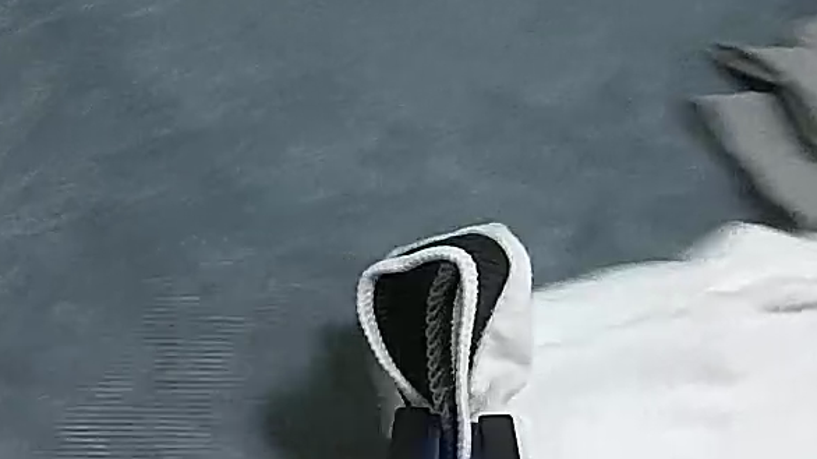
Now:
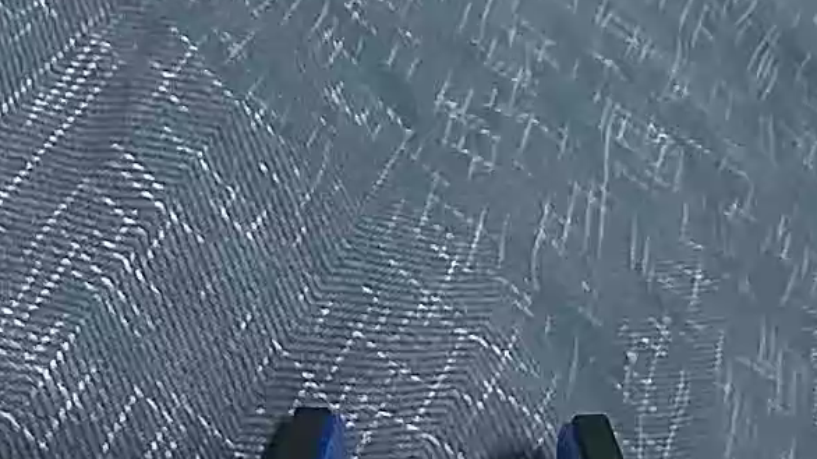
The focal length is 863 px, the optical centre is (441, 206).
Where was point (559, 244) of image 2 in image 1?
out of view
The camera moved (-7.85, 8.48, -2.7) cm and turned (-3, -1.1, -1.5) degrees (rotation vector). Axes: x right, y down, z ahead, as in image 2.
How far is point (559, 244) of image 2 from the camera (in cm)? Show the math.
In image 1: out of view, so can't triangulate
Depth ≈ 15.5 cm
